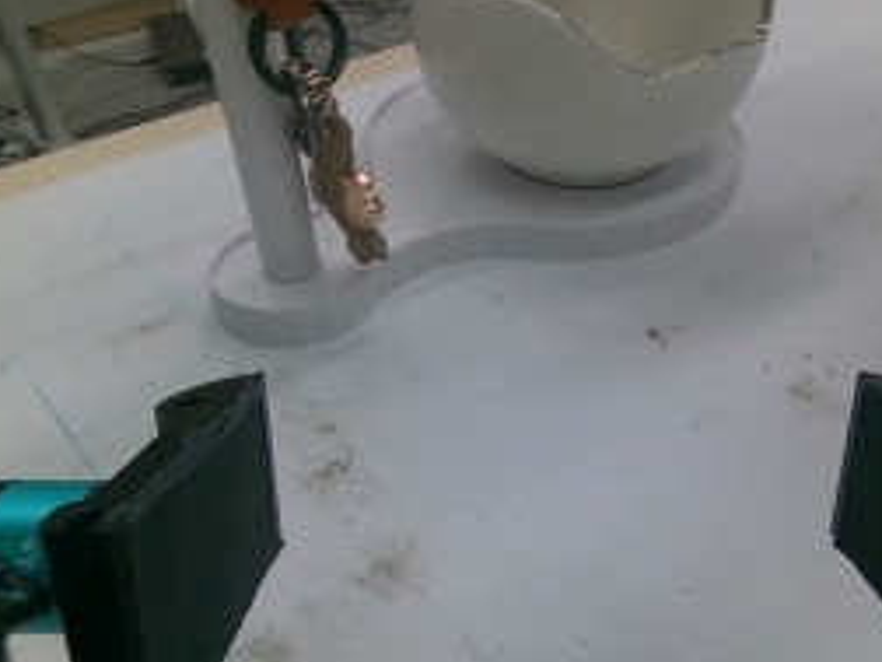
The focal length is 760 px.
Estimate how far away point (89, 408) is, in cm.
23.9
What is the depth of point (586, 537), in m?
0.20
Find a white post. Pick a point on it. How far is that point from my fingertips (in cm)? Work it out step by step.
Where the fingertips would meet: at (555, 460), depth ~ 11.4 cm
White post: at (257, 110), depth ~ 22.7 cm
Forward = object depth - fingertip depth = 22.7 - 11.4 = 11.3 cm
Right of the fingertips ~ -7.9 cm
Down from the fingertips ~ -9.7 cm
Distance = sqrt(forward**2 + right**2 + down**2) = sqrt(11.3**2 + (-7.9)**2 + (-9.7)**2) = 16.9 cm
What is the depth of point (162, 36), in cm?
201.7
